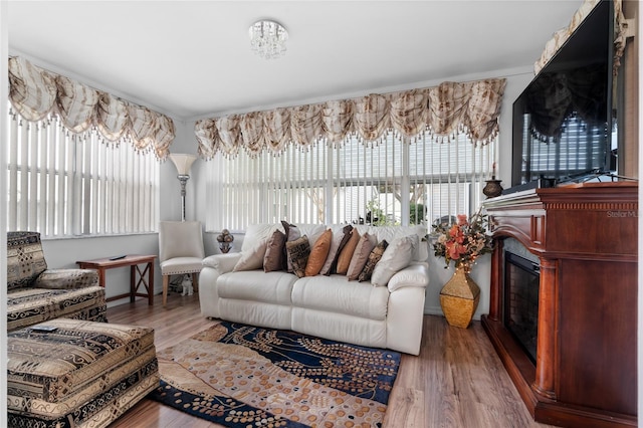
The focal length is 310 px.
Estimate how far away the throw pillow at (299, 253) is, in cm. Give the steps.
Opposite edges: (298, 237), (301, 277)
Real size ~ 37.2 cm
Size in pixels = sqrt((301 - 298)**2 + (277 - 237)**2) = 40 px
Distance from the camera = focal length * real size / size in pixels = 310 * 37.2 / 40 = 288.3 cm
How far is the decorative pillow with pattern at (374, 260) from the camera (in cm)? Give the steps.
Opposite edges: (383, 239), (361, 282)
Real size ~ 40.1 cm
Size in pixels = sqrt((383 - 361)**2 + (282 - 239)**2) = 48 px
Distance from the camera = focal length * real size / size in pixels = 310 * 40.1 / 48 = 259.0 cm
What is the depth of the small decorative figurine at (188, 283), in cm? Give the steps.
Opposite edges: (187, 273), (187, 295)
Real size ~ 27.6 cm
Size in pixels = 295 - 273 = 22 px
Distance from the camera = focal length * real size / size in pixels = 310 * 27.6 / 22 = 388.9 cm
